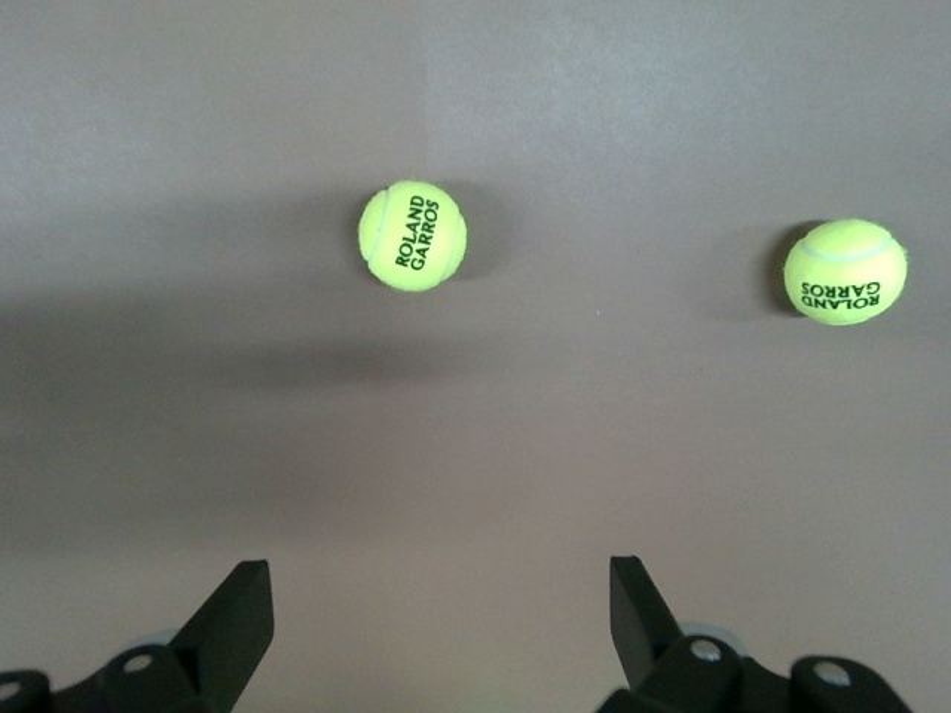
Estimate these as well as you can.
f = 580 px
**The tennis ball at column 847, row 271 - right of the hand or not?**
Yes.

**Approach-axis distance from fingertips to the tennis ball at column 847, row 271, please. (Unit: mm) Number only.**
198

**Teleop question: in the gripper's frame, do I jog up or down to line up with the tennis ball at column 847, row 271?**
up

